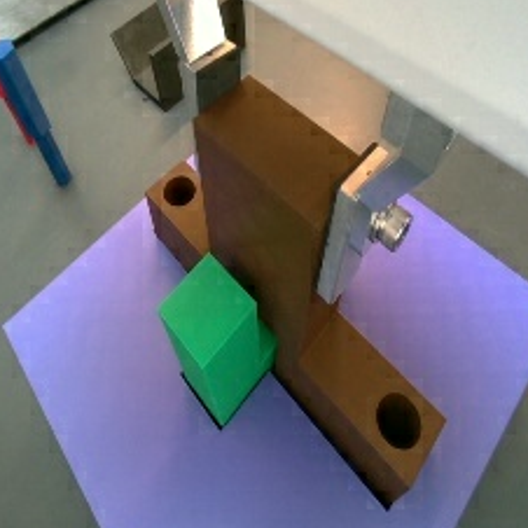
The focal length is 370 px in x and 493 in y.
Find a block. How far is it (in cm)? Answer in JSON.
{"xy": [223, 349], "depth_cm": 14.7}
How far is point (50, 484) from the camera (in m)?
0.232
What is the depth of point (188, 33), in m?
0.136
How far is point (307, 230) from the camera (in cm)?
12.4
